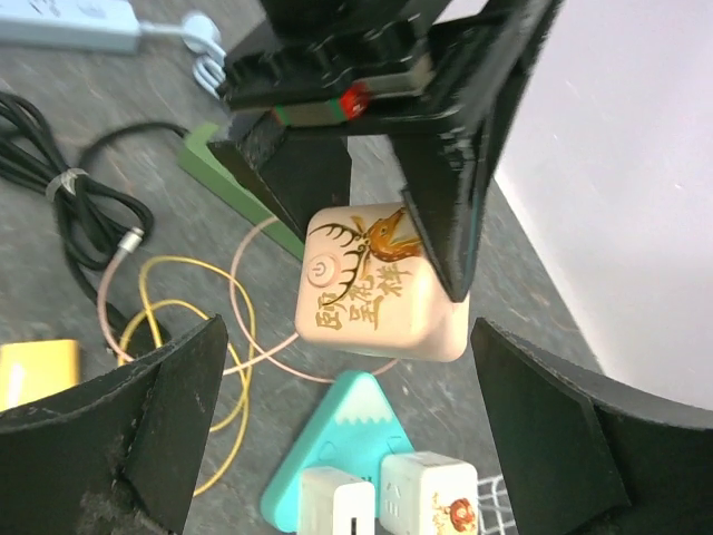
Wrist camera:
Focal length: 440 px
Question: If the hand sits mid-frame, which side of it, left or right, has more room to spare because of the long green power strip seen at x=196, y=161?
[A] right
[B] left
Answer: A

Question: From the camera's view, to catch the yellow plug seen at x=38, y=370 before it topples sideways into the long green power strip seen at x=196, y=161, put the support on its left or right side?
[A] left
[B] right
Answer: B

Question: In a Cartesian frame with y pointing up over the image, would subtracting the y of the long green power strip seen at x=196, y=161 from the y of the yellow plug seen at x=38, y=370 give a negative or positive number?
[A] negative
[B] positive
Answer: A

